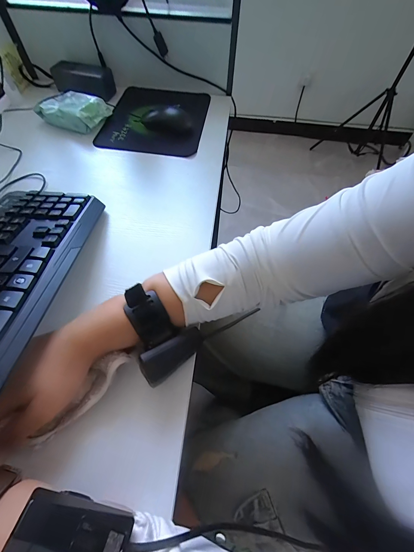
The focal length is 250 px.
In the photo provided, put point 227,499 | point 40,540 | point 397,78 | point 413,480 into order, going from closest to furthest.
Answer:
1. point 40,540
2. point 413,480
3. point 227,499
4. point 397,78

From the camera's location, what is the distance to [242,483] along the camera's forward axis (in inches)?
14.86

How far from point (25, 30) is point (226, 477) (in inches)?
37.30

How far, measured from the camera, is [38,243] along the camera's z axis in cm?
30.7

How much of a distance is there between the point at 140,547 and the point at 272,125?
2355mm

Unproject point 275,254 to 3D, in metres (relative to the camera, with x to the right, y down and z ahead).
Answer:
(0.069, -0.021, 0.257)

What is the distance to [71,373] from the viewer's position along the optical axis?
0.789ft

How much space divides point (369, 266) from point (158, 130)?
0.496 metres

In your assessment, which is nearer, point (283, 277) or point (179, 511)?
point (283, 277)

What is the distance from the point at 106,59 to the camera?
572mm

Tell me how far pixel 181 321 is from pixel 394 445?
21.4cm

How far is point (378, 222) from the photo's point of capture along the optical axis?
19.7cm

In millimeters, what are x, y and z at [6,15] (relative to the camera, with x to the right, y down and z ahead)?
(-415, -539, 525)

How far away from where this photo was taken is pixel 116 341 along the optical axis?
0.259 meters

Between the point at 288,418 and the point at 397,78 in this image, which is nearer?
the point at 288,418

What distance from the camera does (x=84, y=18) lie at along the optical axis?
50.3 cm

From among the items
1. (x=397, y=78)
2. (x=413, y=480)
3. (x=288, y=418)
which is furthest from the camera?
(x=397, y=78)

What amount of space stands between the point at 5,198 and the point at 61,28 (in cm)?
42.5

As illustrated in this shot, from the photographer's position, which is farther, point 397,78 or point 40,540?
point 397,78

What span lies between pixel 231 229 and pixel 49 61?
0.925 m

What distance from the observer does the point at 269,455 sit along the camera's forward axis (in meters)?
0.389

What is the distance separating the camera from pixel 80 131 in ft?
1.676

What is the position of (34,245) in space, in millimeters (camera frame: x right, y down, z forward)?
(-206, -36, 303)
